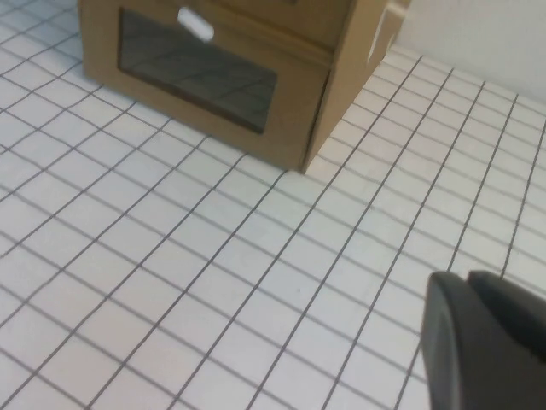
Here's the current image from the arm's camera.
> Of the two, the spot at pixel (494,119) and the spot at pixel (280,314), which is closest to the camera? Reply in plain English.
Measured from the camera, the closer of the spot at pixel (494,119) and the spot at pixel (280,314) is the spot at pixel (280,314).
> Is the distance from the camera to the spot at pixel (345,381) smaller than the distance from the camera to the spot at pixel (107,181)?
Yes
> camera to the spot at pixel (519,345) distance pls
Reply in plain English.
The distance between the camera and the spot at pixel (519,345) comes out to 8.7 cm.
